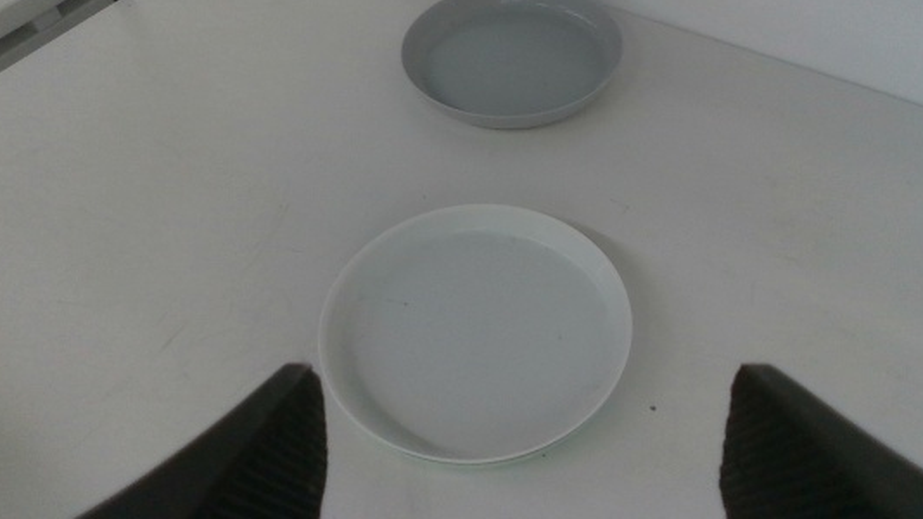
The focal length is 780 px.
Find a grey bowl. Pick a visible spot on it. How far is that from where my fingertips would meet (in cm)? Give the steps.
Where the fingertips would meet: pixel (522, 422), depth ~ 11.9 cm
Grey bowl: pixel (510, 49), depth ~ 66.4 cm
Forward = object depth - fingertip depth = 66.4 - 11.9 = 54.5 cm
Right of the fingertips ~ 2.4 cm
Down from the fingertips ~ -17.0 cm
Total distance = sqrt(forward**2 + right**2 + down**2) = sqrt(54.5**2 + 2.4**2 + (-17.0)**2) = 57.1 cm
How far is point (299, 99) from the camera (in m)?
0.643
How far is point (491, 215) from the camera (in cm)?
52.4
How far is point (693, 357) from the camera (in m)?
0.456
